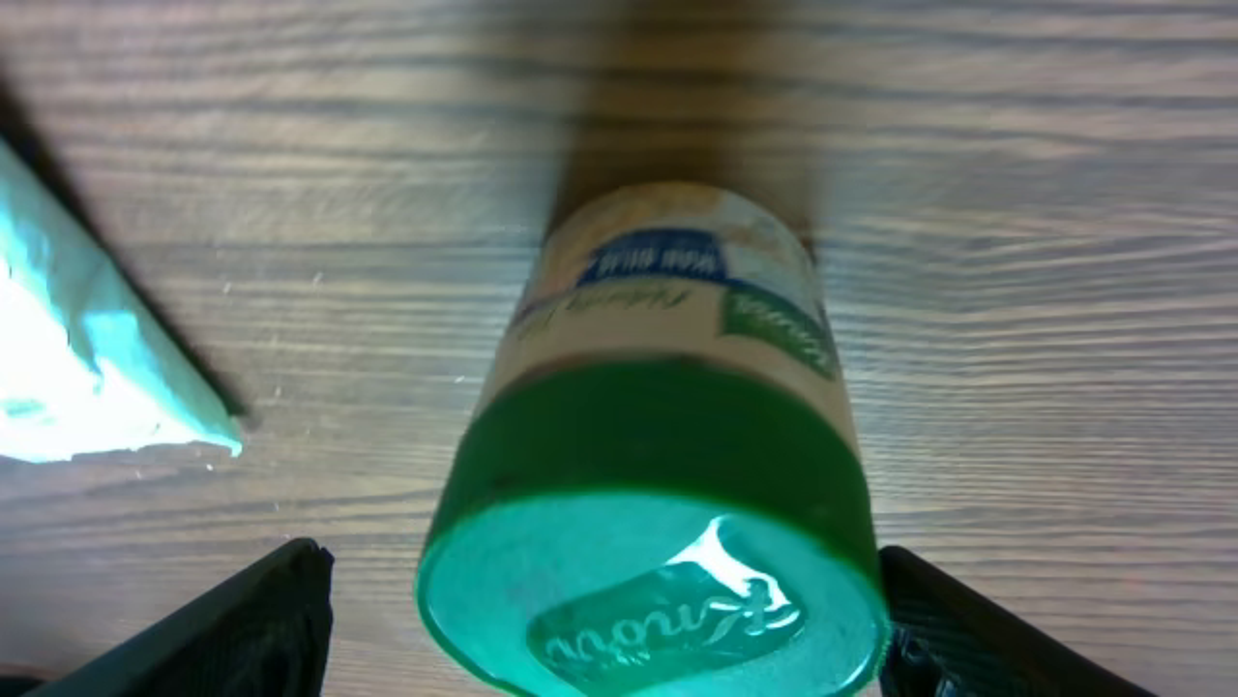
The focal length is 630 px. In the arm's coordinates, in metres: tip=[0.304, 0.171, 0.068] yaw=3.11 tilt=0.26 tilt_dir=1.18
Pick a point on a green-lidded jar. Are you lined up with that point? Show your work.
Green-lidded jar: pixel (650, 560)
Where the gripper would land: (612, 576)
Error right in the image ≈ 0.006 m
Error up in the image ≈ 0.015 m
Image right, in the arm's axes = (cos(yaw), sin(yaw)) = (cos(3.11), sin(3.11)) = (-1.000, 0.032)
Image up, in the arm's axes = (-sin(yaw), cos(yaw)) = (-0.032, -1.000)
Move = error right × image right + error up × image up = 0.006 × (-1.000, 0.032) + 0.015 × (-0.032, -1.000) = (-0.006, -0.015) m
New position = tip + move = (0.304, 0.171) + (-0.006, -0.015) = (0.298, 0.156) m
Distance to move = √((-0.006)² + (-0.015)²) = 0.016 m
Lined up (within 0.02 m)? 0.016 < 0.02, so yes
